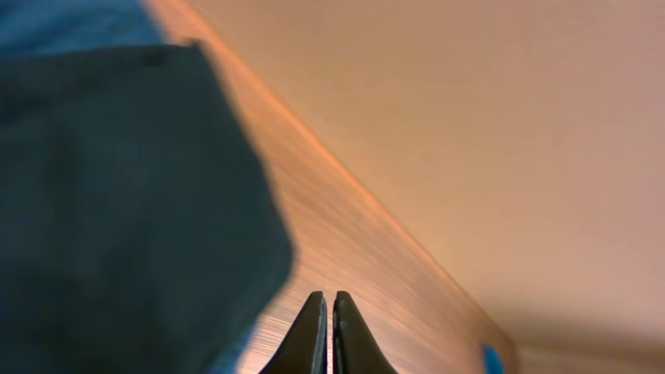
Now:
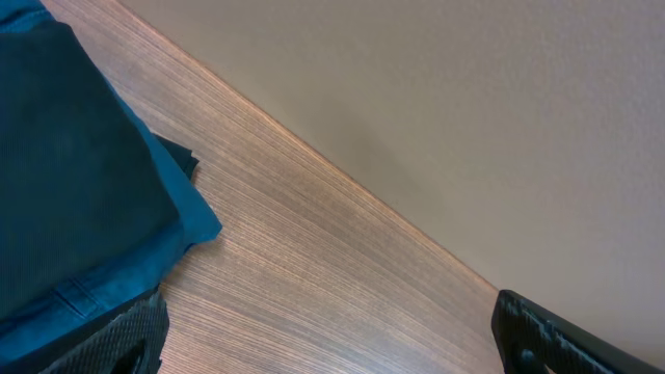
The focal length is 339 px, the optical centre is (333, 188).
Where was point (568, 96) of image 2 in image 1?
[583, 151]
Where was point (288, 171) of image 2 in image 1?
[316, 177]
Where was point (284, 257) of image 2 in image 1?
[319, 262]
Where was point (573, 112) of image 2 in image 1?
[579, 162]
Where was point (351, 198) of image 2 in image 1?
[361, 201]
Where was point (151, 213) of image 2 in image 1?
[283, 250]
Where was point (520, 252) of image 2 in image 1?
[483, 249]
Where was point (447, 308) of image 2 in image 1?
[422, 293]
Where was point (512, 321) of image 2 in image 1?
on the gripper
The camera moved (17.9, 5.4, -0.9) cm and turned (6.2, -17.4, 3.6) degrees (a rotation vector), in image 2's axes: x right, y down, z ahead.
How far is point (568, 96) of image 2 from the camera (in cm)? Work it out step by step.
Same point in image 1: (583, 151)
Lens distortion: small
With the camera's turn undone = (583, 151) rotated by (-6.2, 17.4, -3.6) degrees = (788, 157)
Parallax in x = 788 - 568 = 220 px
Pixels from centre = 788 - 333 = 455 px
Depth = (focal length * move right - pixels from centre * move ahead) / parallax = (339 * 17.9 - 455 * (-0.9)) / 220 = (6068.1 - (-409.5)) / 220 = 6477.6 / 220 = 29.4 cm
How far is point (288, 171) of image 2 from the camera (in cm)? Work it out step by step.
Same point in image 1: (316, 177)
Lens distortion: small
With the camera's turn undone = (316, 177) rotated by (-6.2, 17.4, -3.6) degrees = (421, 212)
Parallax in x = 421 - 288 = 133 px
Pixels from centre = 421 - 333 = 88 px
Depth = (focal length * move right - pixels from centre * move ahead) / parallax = (339 * 17.9 - 88 * (-0.9)) / 133 = (6068.1 - (-79.2)) / 133 = 6147.3 / 133 = 46.2 cm
